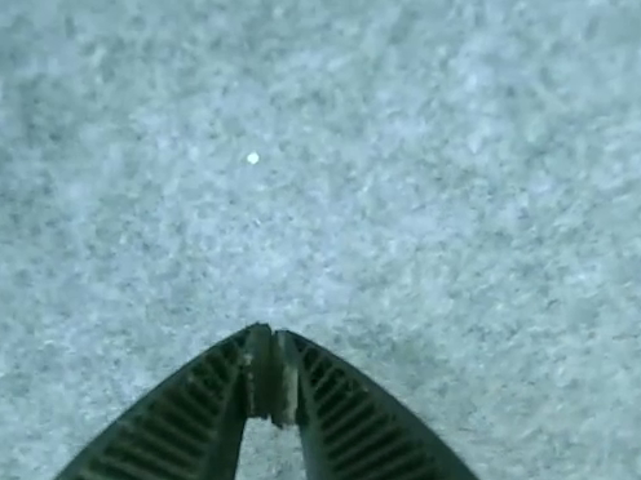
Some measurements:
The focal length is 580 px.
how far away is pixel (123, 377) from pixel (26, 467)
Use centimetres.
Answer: 4.3 centimetres
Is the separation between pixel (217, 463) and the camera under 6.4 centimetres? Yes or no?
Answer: no
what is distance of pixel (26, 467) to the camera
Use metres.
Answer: 0.155 metres
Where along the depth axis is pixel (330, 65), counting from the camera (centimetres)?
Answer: 10.9 centimetres
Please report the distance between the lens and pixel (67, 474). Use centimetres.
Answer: 8.5 centimetres
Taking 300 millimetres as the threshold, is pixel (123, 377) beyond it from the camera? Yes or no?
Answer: no
